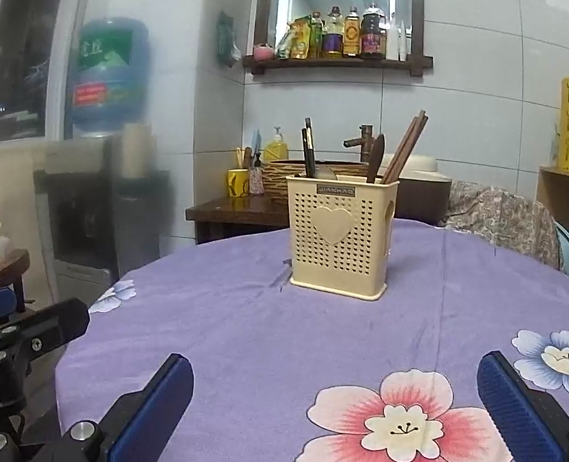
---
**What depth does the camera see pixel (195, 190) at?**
120.0 cm

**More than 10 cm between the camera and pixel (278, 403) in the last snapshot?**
Yep

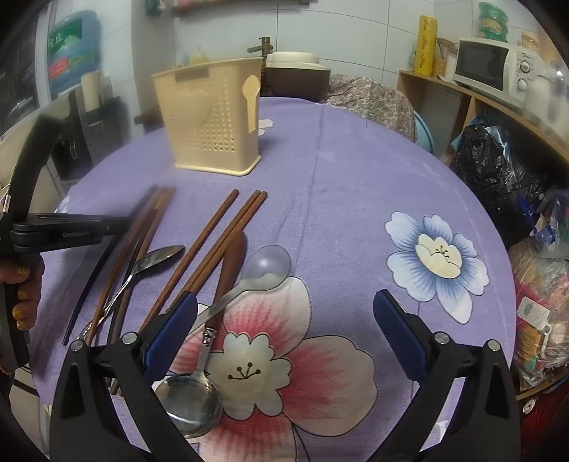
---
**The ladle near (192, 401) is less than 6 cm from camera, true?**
Nope

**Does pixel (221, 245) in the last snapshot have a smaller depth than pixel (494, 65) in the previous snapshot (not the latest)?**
Yep

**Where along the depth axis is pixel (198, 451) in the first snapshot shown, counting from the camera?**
21.2 cm

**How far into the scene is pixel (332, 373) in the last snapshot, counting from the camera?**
12.0 cm

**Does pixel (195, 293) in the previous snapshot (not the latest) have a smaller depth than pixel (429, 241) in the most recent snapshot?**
Nope

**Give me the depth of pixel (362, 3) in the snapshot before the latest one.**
125.3 cm

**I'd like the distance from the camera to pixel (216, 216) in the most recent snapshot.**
21.9 cm

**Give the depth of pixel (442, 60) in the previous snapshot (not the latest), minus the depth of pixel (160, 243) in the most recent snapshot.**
101.0 cm

